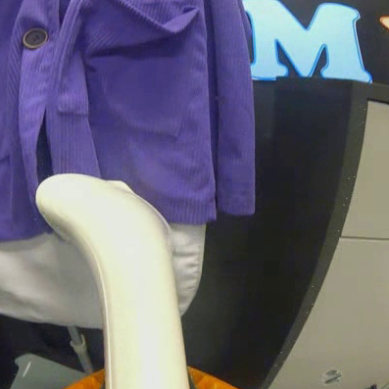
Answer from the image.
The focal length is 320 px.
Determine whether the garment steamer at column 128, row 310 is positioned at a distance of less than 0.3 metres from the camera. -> yes
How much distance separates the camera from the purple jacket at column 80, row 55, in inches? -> 8.6 inches
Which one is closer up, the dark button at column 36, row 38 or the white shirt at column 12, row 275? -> the dark button
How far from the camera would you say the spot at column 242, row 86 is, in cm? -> 26.2 centimetres
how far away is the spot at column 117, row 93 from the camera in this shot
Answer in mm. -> 239 millimetres
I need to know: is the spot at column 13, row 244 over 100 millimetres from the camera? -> yes
